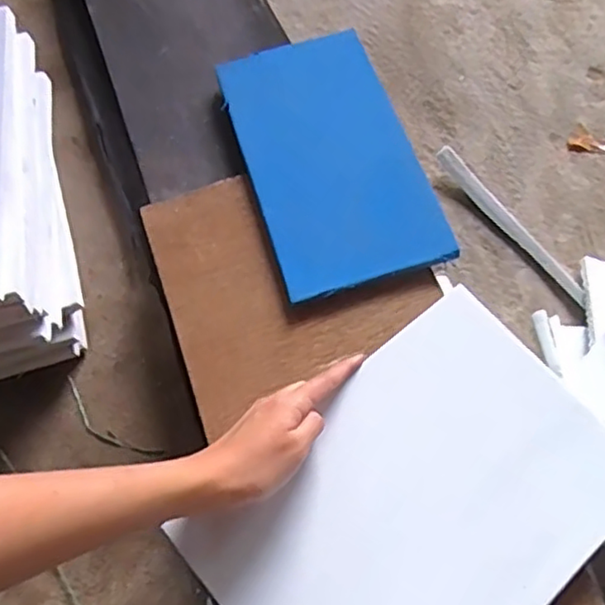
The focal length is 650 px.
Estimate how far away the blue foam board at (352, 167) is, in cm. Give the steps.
Endpoints: (297, 43), (375, 279)
Physical size ≈ 23.1 cm
Apparent size = √((375 − 297)² + (279 − 43)²) = 249 px
Depth = focal length × physical size ÷ apparent size = 650 × 23.1 ÷ 249 = 60.3 cm
